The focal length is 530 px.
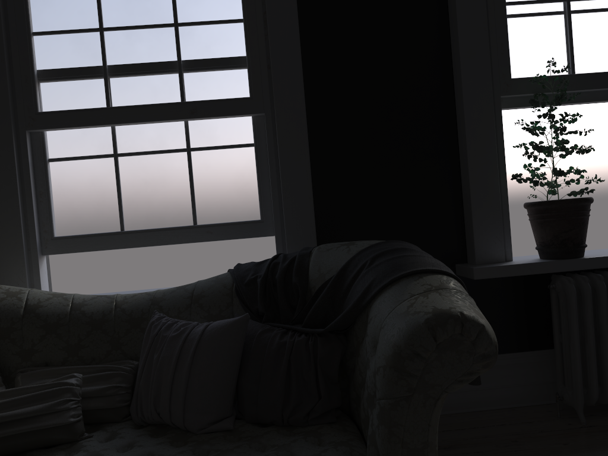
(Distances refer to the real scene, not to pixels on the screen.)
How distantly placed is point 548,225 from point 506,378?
0.99m

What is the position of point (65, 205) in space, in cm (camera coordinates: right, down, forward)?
(-141, -20, 310)

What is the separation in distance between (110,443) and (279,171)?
1.69 meters

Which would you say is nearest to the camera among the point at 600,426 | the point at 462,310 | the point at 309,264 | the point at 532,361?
the point at 462,310

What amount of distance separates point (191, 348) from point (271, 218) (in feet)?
3.84

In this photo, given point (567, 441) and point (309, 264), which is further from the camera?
point (567, 441)

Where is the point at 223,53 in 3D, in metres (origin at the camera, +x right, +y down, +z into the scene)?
(-0.47, -1.08, 3.08)

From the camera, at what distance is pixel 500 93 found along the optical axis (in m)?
3.14

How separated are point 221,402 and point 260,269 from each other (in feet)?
2.28

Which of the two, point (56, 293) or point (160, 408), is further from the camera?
point (56, 293)

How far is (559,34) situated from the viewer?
318 cm

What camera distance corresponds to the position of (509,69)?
314cm

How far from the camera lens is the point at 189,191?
10.3 ft

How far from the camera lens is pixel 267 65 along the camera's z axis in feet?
10.1

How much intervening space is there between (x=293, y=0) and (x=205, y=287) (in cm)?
172

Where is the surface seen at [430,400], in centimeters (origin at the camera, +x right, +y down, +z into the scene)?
(37, 48, 155)

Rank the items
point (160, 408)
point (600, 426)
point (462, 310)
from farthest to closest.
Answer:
point (600, 426) → point (160, 408) → point (462, 310)

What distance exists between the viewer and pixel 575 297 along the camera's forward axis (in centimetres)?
290

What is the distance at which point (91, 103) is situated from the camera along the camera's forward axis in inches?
120

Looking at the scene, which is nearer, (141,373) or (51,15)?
(141,373)

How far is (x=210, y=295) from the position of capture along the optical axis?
100 inches

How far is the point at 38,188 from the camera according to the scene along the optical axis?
3.06m

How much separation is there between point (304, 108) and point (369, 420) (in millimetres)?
1878
